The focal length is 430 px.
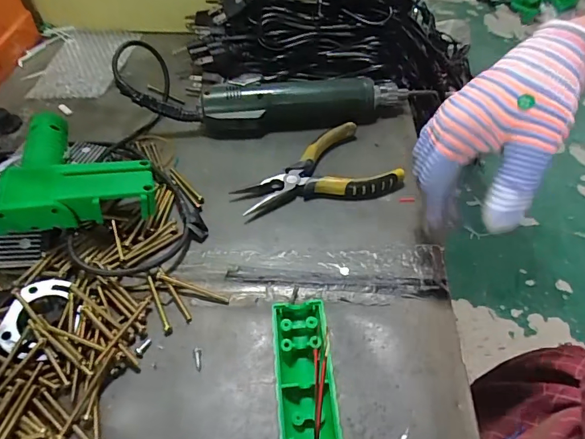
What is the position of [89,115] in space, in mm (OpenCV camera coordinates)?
(-231, -118, 498)

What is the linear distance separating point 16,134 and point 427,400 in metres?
0.47

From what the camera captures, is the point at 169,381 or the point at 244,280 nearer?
the point at 169,381

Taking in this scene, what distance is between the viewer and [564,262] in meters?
1.27

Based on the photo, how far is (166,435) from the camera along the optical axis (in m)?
0.27

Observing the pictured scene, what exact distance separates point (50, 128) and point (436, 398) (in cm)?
39.8

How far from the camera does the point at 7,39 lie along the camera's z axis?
1.827 feet

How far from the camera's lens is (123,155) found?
438 mm

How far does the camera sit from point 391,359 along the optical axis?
29.6cm

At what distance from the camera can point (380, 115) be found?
18.65 inches

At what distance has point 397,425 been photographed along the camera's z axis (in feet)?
0.88

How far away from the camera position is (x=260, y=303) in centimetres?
32.5

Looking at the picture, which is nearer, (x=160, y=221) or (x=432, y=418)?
(x=432, y=418)

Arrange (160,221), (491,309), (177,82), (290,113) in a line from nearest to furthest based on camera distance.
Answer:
1. (160,221)
2. (290,113)
3. (177,82)
4. (491,309)

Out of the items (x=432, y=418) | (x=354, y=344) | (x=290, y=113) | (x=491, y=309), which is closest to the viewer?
(x=432, y=418)

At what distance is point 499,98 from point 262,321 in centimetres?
21.8

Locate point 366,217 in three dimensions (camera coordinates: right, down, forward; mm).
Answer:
(66, -2, 381)

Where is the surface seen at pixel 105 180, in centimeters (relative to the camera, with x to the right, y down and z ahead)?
(-15.1, -3.1, 35.3)

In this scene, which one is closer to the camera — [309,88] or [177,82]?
[309,88]

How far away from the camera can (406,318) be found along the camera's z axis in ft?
1.04

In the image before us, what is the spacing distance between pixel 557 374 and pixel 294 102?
0.34 meters

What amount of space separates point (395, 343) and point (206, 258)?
0.16 meters

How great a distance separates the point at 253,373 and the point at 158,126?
288 mm
